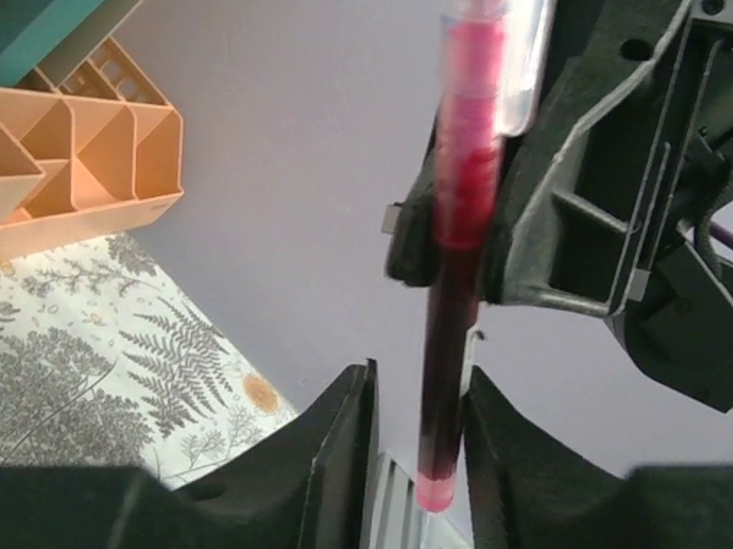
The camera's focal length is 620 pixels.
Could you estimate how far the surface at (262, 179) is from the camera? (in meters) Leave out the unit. 0.61
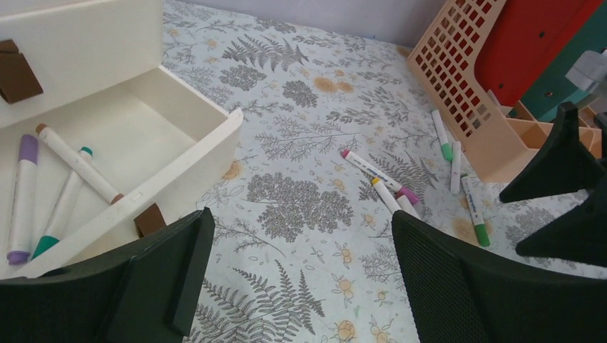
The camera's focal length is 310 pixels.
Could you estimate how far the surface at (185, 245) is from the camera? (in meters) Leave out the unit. 0.12
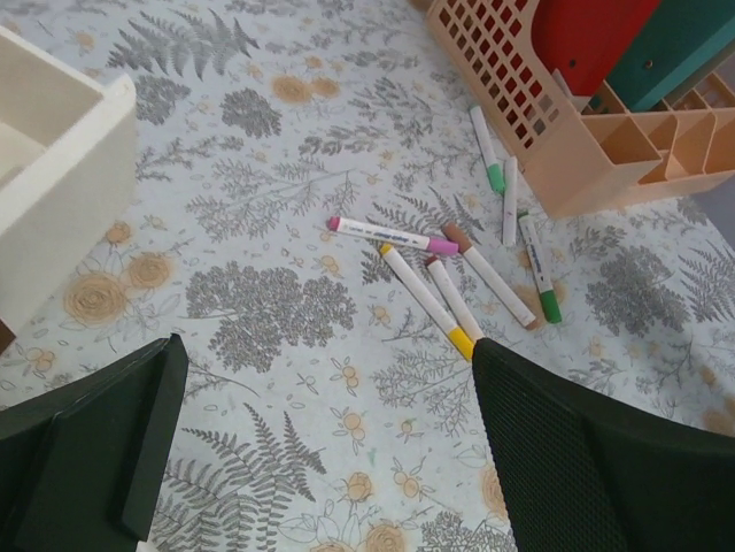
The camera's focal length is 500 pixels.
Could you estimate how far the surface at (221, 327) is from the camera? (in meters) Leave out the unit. 0.35
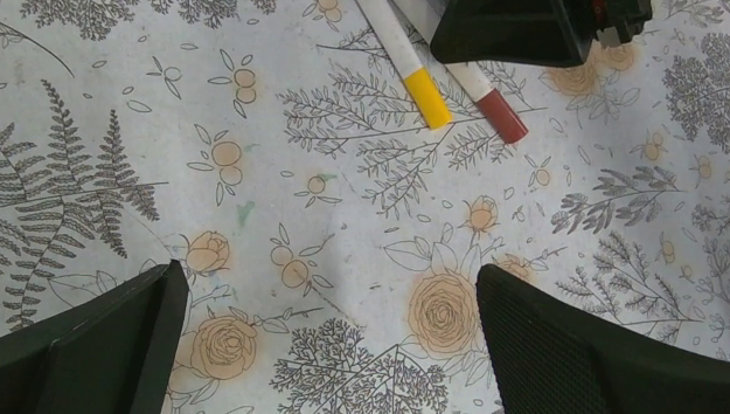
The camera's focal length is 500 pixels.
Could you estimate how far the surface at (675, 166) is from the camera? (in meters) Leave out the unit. 0.33
